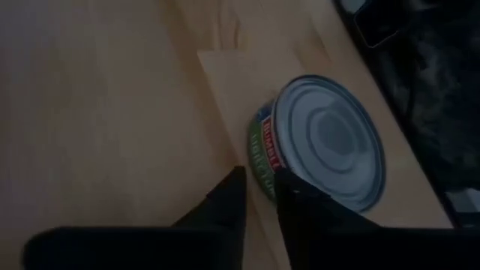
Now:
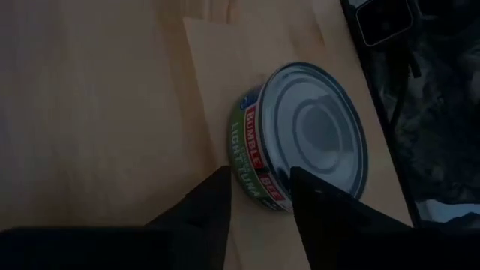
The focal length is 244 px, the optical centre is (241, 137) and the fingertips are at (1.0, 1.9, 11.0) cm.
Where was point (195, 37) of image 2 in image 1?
[210, 67]
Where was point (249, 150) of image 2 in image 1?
[268, 157]
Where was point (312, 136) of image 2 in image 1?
[326, 140]
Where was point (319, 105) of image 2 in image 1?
[329, 111]
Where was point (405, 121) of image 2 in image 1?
[423, 111]
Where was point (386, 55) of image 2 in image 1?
[389, 53]
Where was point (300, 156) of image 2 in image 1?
[316, 159]
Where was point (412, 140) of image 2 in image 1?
[434, 129]
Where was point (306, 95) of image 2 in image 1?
[316, 104]
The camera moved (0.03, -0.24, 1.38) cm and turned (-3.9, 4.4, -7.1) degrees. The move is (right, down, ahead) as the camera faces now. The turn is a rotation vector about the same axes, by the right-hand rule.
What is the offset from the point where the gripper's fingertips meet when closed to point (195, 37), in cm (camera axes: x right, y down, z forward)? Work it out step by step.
Same point in image 1: (210, 67)
Lens distortion: small
Without the rotation = (210, 67) rotated by (3.9, -4.4, 7.1) degrees = (200, 43)
Disparity in y = 43 − 37 = 6 px, too small to triangulate
Depth by eye ≈ 13.9 cm
Right of the camera = (x − centre x) × depth ÷ focal length = (195 − 241) × 13.9 ÷ 244 = -2.6 cm
Down from the camera = (y − centre y) × depth ÷ focal length = (37 − 137) × 13.9 ÷ 244 = -5.7 cm
From the fingertips = (right, down, depth) − fingertips = (-2.6, -5.7, 13.9) − (1.0, 1.9, 11.0) = (-3.6, -7.6, 2.9) cm
If I closed now, would that point be between the fingertips? no
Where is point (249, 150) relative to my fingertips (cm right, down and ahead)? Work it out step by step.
Same point in image 1: (268, 157)
Lens distortion: small
Without the rotation = (268, 157) rotated by (3.9, -4.4, 7.1) degrees = (248, 142)
Disparity in y = 142 − 150 = -8 px, too small to triangulate
Depth by eye ≈ 11.5 cm
Right of the camera = (x − centre x) × depth ÷ focal length = (249 − 241) × 11.5 ÷ 244 = 0.4 cm
Down from the camera = (y − centre y) × depth ÷ focal length = (150 − 137) × 11.5 ÷ 244 = 0.6 cm
From the fingertips = (right, down, depth) − fingertips = (0.4, 0.6, 11.5) − (1.0, 1.9, 11.0) = (-0.6, -1.3, 0.5) cm
If I closed now, would that point be between the fingertips? maybe
